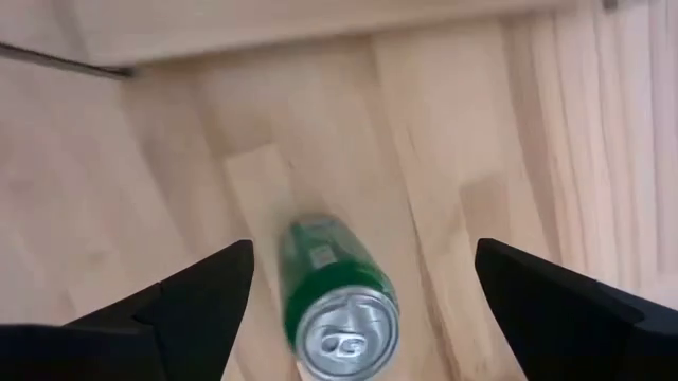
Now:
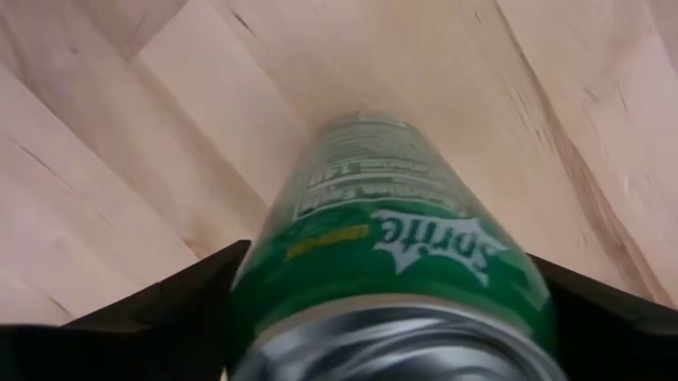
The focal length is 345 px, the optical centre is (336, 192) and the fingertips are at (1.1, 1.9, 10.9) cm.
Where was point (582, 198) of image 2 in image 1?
[427, 300]
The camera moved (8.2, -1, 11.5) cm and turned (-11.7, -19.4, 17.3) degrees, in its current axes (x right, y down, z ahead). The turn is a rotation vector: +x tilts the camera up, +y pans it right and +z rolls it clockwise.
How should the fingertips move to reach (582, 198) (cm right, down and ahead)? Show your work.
Match in image 1: (427, 300)
Lens distortion: small, but the parallax is too slight for a reliable depth
Depth by eye ≈ 15.7 cm
Right of the camera = (x - centre x) × depth / focal length = (582 - 336) × 15.7 / 345 = 11.2 cm
Down from the camera = (y - centre y) × depth / focal length = (198 - 192) × 15.7 / 345 = 0.3 cm
Offset = (right, down, depth) - fingertips = (11.2, 0.3, 15.7) - (1.1, 1.9, 10.9) = (10.1, -1.6, 4.8) cm
If I closed now, would that point be between the fingertips? no
